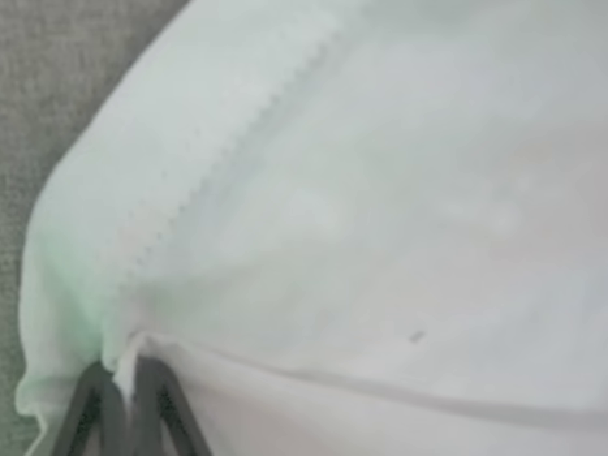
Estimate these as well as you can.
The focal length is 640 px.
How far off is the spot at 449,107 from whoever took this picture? about 0.107 metres
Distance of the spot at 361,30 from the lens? about 0.103 metres
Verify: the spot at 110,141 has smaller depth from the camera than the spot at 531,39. yes
